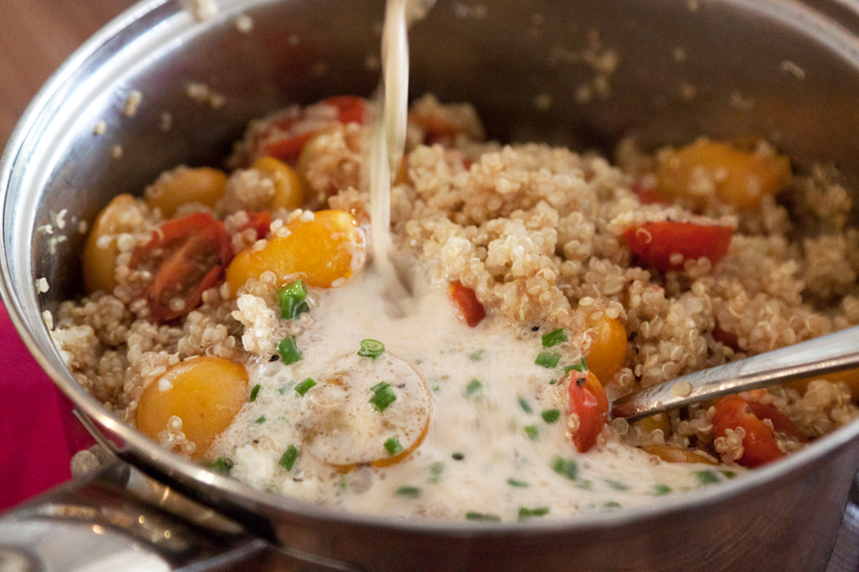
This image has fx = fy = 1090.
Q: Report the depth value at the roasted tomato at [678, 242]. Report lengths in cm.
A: Maybe 25.2 cm.
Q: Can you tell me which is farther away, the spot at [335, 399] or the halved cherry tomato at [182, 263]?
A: The halved cherry tomato at [182, 263] lies farther out.
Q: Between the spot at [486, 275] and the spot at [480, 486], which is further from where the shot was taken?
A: The spot at [486, 275].
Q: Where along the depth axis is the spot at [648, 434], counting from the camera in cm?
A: Around 22.6 cm.
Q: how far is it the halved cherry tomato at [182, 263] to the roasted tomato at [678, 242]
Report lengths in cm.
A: 11.5 cm or so.
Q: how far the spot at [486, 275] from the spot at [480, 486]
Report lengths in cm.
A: Approximately 5.2 cm.
